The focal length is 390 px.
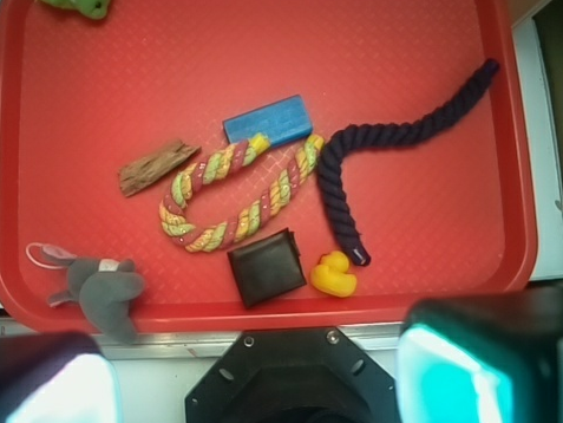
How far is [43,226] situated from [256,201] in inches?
6.93

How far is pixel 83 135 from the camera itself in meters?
0.312

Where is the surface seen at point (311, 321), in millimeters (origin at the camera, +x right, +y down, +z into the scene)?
(23, 84, 295)

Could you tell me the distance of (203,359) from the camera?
30.4 centimetres

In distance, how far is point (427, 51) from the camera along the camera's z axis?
33.8 centimetres

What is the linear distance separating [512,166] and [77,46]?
1.243 feet

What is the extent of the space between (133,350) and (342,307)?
17.0cm

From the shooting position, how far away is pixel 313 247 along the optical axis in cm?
31.6

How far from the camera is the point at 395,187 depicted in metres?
0.324

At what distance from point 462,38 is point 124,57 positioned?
29.3cm

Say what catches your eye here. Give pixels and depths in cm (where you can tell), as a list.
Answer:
- blue rope [399,135]
- yellow knob [334,275]: 30.1 cm

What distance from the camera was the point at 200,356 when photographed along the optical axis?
304mm

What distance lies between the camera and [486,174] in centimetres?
33.1

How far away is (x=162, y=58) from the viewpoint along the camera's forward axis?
322mm

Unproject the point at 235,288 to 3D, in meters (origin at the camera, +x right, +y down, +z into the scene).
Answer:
(-0.036, 0.061, 0.307)
